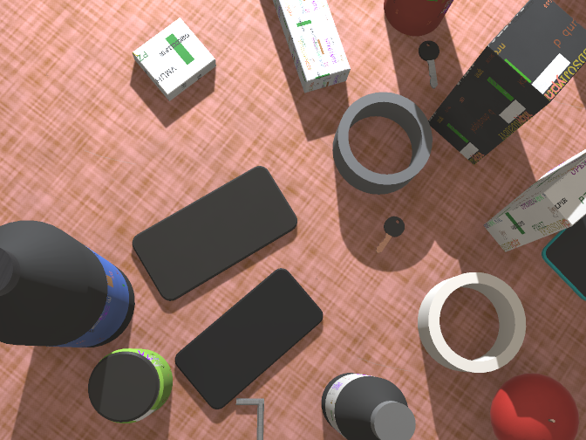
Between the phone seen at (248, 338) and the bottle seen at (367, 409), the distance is 21 centimeters.
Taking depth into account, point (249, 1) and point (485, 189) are 33 centimeters apart.
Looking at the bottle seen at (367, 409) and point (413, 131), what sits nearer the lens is the bottle seen at (367, 409).
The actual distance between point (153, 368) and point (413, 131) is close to 36 centimeters.
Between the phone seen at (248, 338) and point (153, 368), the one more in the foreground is point (153, 368).
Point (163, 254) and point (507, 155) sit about 38 centimeters from each other.
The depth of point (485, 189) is 81 centimeters.
